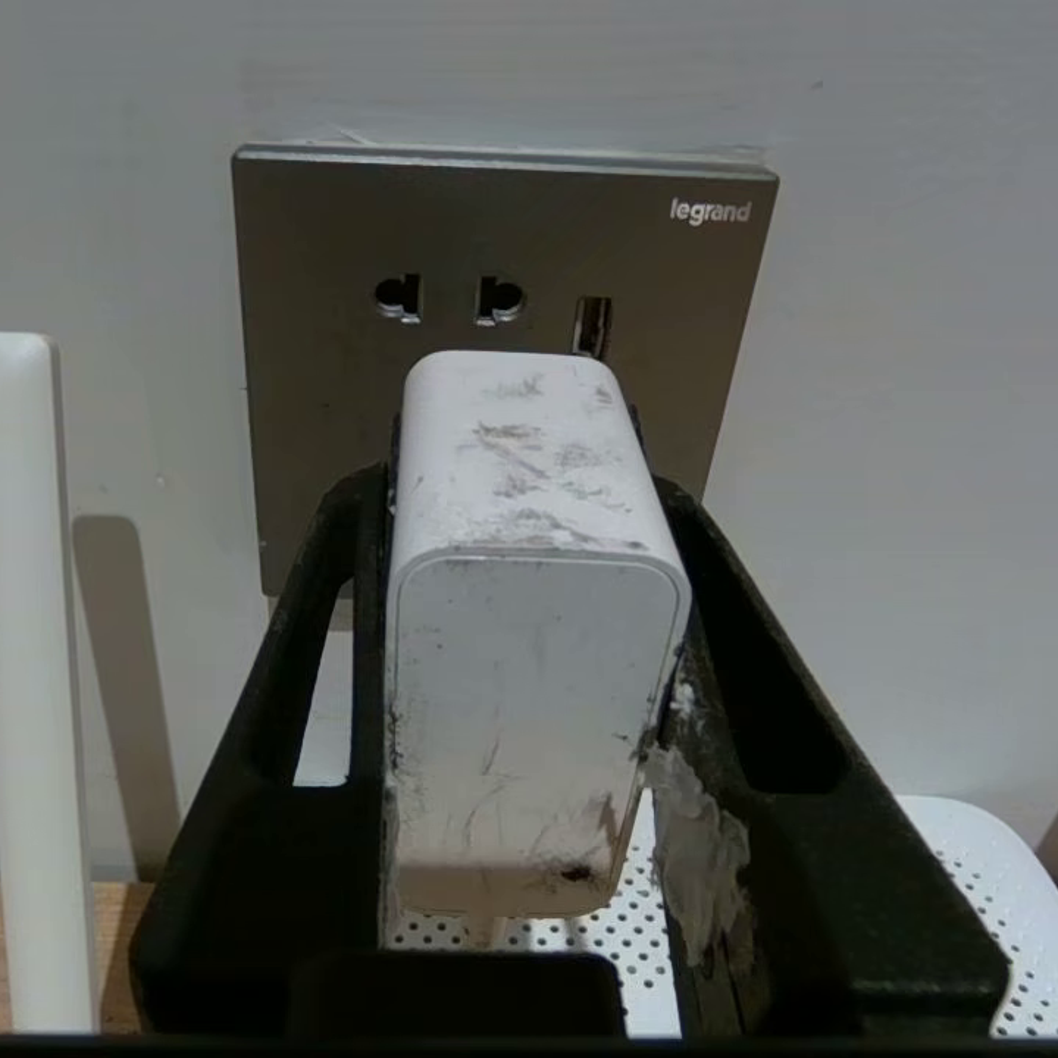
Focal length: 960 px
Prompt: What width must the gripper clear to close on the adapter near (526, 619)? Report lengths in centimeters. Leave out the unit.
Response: 3.0

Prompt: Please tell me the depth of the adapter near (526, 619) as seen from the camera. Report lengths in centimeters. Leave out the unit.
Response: 9.5

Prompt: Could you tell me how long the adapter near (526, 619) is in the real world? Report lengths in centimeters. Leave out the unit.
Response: 7.1

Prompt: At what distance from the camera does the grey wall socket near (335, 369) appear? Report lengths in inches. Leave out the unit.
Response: 6.5

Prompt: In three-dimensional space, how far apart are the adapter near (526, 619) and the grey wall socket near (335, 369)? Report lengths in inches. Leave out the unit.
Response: 3.2

